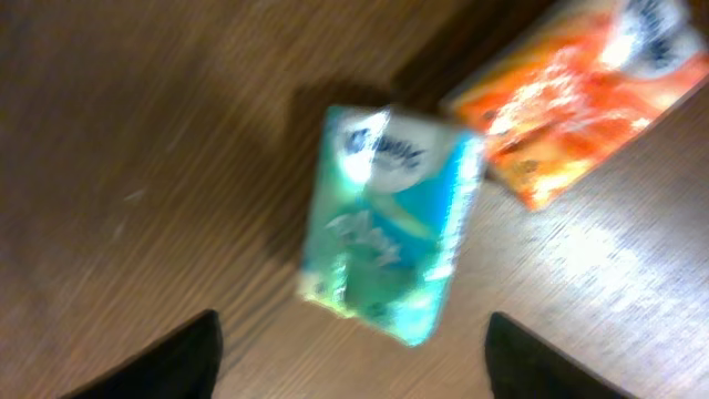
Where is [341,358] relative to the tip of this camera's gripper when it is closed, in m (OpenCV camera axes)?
(-0.004, 0.044, 0.080)

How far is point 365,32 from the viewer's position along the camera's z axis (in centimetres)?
14.1

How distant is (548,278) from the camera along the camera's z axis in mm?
169

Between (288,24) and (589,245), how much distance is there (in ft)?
0.54

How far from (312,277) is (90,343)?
0.12 metres

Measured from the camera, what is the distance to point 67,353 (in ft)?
0.56

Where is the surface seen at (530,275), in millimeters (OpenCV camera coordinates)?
(84, 36, 168)

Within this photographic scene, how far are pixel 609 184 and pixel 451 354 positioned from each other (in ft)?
0.35

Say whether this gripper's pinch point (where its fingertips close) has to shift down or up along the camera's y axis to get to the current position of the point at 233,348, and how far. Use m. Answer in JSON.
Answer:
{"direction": "down", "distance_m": 0.037}

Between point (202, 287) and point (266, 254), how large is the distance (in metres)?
0.03

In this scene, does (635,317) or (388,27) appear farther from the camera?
(635,317)

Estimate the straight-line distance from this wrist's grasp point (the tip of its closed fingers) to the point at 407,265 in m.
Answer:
0.04

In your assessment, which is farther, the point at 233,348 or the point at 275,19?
the point at 233,348

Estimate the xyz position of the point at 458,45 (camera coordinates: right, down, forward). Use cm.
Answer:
(4.3, -6.1, 14.3)

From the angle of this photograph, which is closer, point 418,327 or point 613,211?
point 418,327

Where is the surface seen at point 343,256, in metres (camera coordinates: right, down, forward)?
(-0.003, 0.022, 0.133)

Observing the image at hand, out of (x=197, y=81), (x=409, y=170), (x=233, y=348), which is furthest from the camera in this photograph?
(x=233, y=348)

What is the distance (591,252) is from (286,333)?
5.82 inches

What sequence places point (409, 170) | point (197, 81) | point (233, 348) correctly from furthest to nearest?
point (233, 348) → point (197, 81) → point (409, 170)

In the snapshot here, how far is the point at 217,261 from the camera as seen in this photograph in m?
0.16

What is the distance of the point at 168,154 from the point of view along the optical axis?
0.489 feet

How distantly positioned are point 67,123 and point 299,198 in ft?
0.33

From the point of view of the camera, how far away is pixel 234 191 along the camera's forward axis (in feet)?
0.51

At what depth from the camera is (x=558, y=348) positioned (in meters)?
0.18

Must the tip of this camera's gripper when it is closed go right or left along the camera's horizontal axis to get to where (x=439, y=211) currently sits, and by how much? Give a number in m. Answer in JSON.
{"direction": "right", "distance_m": 0.029}

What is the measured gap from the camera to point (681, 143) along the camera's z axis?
0.15 metres

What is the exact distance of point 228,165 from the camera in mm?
151
